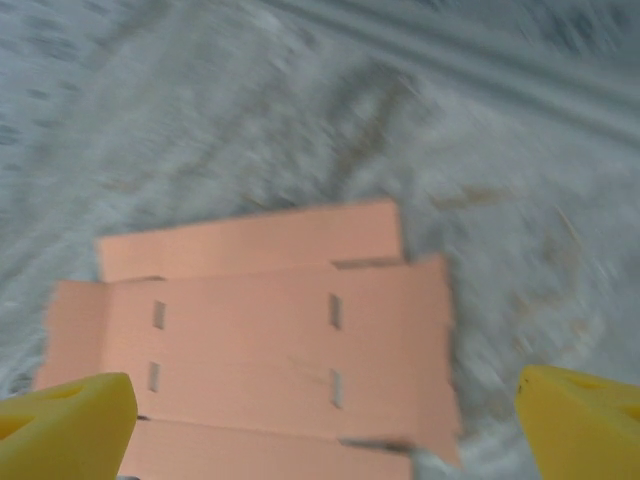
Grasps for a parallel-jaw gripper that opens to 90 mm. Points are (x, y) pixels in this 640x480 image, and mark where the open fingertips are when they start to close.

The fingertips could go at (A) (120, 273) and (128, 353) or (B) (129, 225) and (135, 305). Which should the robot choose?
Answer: B

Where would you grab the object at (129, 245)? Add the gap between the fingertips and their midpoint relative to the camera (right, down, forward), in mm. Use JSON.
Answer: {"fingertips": [[145, 225], [148, 292]], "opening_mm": 57, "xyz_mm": [-140, 14, 311]}

